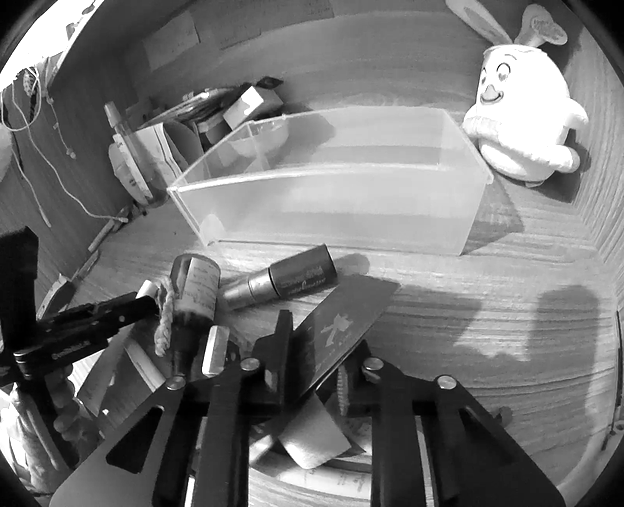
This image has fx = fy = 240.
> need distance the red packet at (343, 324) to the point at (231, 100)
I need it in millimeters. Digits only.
347
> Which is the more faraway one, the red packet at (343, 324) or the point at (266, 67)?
point at (266, 67)
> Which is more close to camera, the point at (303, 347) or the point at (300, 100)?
point at (303, 347)
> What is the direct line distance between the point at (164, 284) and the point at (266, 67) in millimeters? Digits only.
368
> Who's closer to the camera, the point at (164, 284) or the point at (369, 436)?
point at (369, 436)
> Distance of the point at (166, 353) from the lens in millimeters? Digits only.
164
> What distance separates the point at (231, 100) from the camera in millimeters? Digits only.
286
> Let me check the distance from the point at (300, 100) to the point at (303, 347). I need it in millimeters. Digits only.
384
